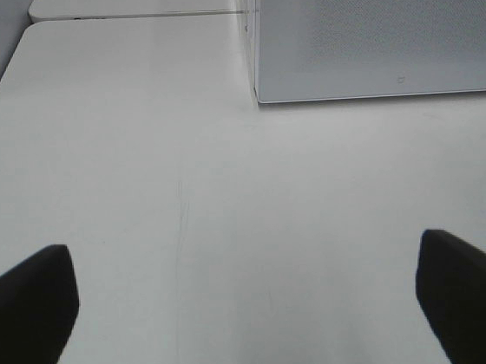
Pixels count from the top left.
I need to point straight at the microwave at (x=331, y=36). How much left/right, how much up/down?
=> right: 9.5 cm / up: 3.5 cm
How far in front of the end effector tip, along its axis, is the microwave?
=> 38.4 cm
